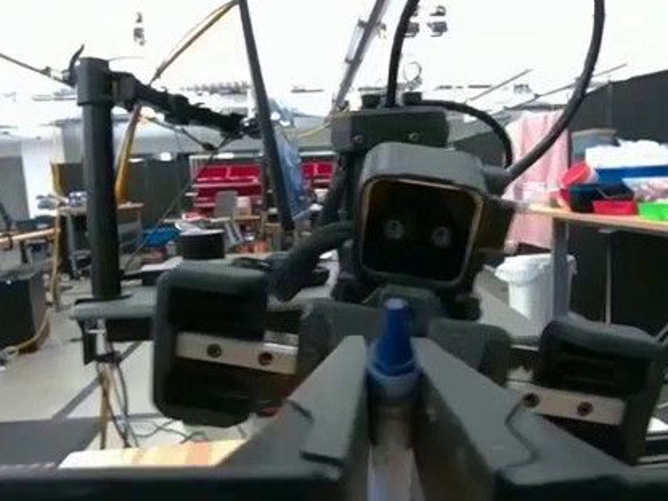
Input: How far off is the spot at (572, 206) from whoever took this picture?
Output: 2.35 meters
Input: Identify the one closer to the camera: the spot at (4, 198) or the blue crayon at pixel (392, 338).
Output: the blue crayon at pixel (392, 338)
Input: What's the distance to the spot at (376, 159) from the camera position?
Output: 0.20 meters
Input: How far is the spot at (519, 241) to the blue crayon at pixel (392, 338)?
Output: 3.95 meters
Input: Depth check: which is nearer the camera, the spot at (519, 241) or the spot at (476, 256)?
Output: the spot at (476, 256)
Input: What is the direct line distance between the spot at (476, 256) and the spot at (4, 198)?
Output: 5.49 meters
Input: Give me the range from the camera to the spot at (21, 12).
Output: 3.38 meters
Input: What's the camera's distance to the spot at (167, 496)?
Output: 0.03 meters
